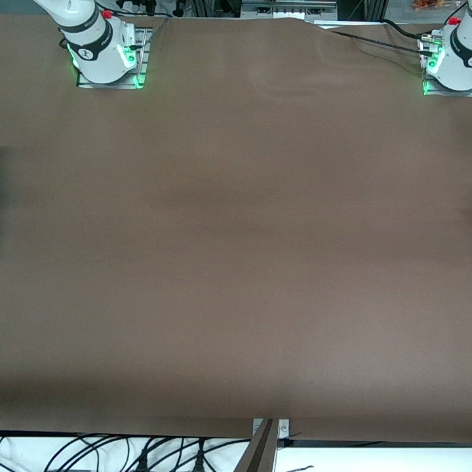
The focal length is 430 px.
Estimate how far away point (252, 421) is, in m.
0.962
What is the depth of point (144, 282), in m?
1.065
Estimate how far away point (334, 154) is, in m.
1.181
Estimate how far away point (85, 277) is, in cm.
107.2
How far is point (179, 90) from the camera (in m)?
1.243
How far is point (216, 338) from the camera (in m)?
1.022
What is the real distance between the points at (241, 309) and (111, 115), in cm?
67.5
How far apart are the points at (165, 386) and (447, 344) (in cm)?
66.9
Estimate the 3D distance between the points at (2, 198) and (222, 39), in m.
0.766
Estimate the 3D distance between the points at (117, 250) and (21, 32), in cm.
79.6
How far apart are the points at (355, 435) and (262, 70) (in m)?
1.003
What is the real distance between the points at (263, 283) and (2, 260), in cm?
66.4
